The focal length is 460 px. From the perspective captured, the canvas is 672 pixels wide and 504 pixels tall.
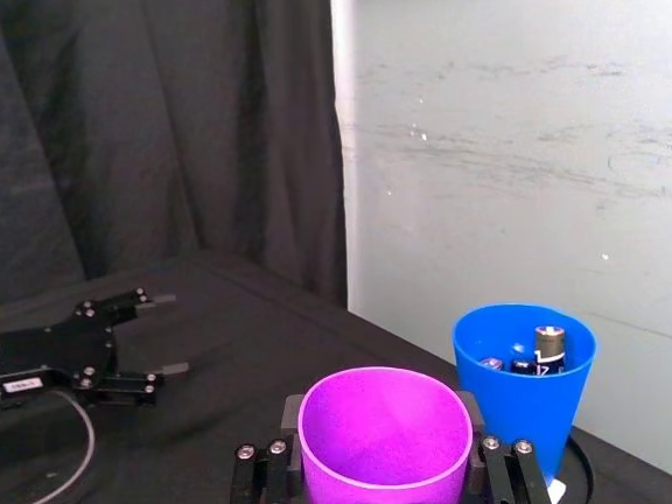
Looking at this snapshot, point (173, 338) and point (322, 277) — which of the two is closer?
point (173, 338)

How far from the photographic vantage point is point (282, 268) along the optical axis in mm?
961

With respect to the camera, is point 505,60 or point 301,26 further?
point 301,26

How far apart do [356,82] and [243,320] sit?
0.519 m

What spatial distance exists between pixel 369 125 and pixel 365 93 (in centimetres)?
5.8

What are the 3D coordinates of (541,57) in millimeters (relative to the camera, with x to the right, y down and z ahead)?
(274, -259, 608)

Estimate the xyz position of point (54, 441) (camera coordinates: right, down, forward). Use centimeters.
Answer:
(-25.7, 17.3, 41.6)

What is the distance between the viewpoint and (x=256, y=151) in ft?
2.845

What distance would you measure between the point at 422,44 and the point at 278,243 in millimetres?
457

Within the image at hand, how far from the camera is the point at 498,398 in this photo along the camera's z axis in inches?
7.64

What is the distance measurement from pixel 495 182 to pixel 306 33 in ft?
1.398

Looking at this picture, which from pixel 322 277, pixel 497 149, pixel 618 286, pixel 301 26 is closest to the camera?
pixel 618 286

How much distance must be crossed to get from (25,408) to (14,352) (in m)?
0.176

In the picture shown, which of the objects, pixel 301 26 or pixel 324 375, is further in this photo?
pixel 301 26

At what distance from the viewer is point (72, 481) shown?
1.107 feet

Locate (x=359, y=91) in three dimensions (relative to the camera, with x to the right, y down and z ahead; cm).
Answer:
(4.6, -30.6, 88.0)

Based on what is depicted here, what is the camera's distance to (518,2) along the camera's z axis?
611 millimetres

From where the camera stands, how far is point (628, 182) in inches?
22.45

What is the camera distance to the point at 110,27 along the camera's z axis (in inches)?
26.99

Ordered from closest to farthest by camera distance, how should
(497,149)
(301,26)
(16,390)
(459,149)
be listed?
(16,390) → (497,149) → (459,149) → (301,26)

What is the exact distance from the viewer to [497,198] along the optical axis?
2.363 feet

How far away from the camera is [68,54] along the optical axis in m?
0.670

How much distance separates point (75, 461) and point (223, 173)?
55.9 cm
